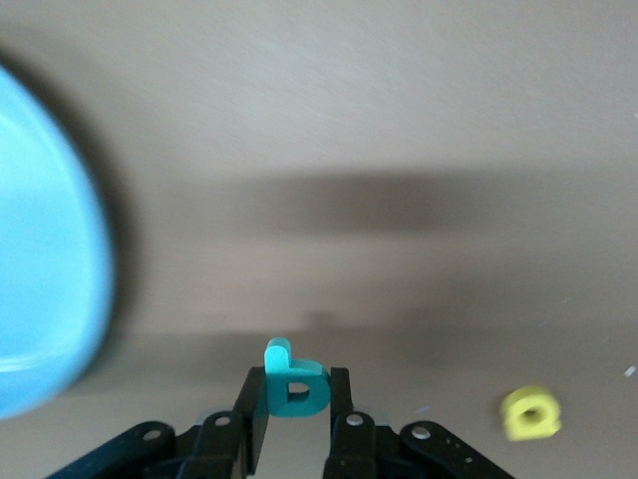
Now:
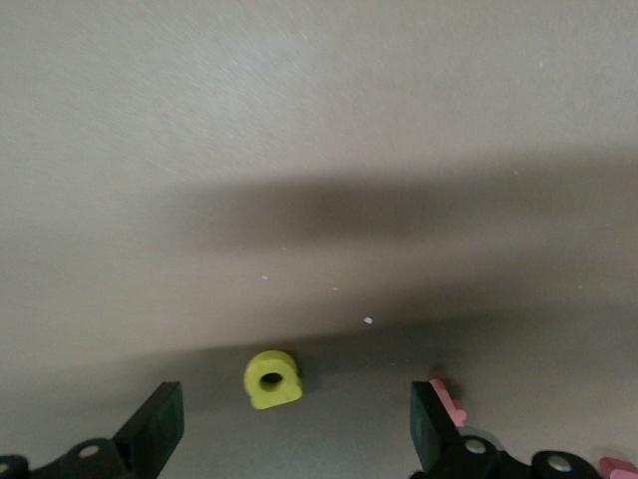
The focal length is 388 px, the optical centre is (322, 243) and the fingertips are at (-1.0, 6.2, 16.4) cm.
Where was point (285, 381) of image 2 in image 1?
[544, 420]
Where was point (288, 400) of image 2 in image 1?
[542, 437]
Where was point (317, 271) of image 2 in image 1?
[592, 322]
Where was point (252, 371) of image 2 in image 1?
[516, 406]
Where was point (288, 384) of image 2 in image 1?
[546, 423]
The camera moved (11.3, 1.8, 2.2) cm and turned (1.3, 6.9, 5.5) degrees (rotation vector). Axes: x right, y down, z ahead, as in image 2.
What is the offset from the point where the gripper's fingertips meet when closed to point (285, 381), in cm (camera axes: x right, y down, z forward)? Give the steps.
In image 1: (544, 420)
Lens distortion: small
Corrected for the turn = (544, 420) rotated by (-1.3, -6.9, -5.5) degrees = (503, 401)
Parallax in x = 503 − 285 = 218 px
Pixels from centre = 503 − 322 = 181 px
Depth = (focal length × move right − pixels from centre × move ahead) ÷ parallax = (388 × 11.3 − 181 × 2.2) ÷ 218 = (4384.4 − 398.2) ÷ 218 = 3986.2 ÷ 218 = 18.3 cm
Right of the camera = (x − centre x) × depth ÷ focal length = (285 − 322) × 18.3 ÷ 388 = -1.7 cm
Down from the camera = (y − centre y) × depth ÷ focal length = (381 − 243) × 18.3 ÷ 388 = 6.5 cm
From the fingertips = (right, down, depth) − fingertips = (-1.7, 6.5, 18.3) − (-1.0, 6.2, 16.4) = (-0.7, 0.3, 1.9) cm
Would closing now pinch that exact spot? no
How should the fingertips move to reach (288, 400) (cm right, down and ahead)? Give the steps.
In image 1: (542, 437)
Lens distortion: small
Corrected for the turn = (542, 437) rotated by (-1.3, -6.9, -5.5) degrees = (503, 417)
Parallax in x = 503 − 288 = 215 px
Pixels from centre = 503 − 322 = 181 px
Depth = (focal length × move right − pixels from centre × move ahead) ÷ parallax = (388 × 11.3 − 181 × 2.2) ÷ 215 = (4384.4 − 398.2) ÷ 215 = 3986.2 ÷ 215 = 18.5 cm
Right of the camera = (x − centre x) × depth ÷ focal length = (288 − 322) × 18.5 ÷ 388 = -1.6 cm
Down from the camera = (y − centre y) × depth ÷ focal length = (400 − 243) × 18.5 ÷ 388 = 7.5 cm
From the fingertips = (right, down, depth) − fingertips = (-1.6, 7.5, 18.5) − (-1.0, 6.2, 16.4) = (-0.6, 1.3, 2.1) cm
Would closing now pinch that exact spot? no
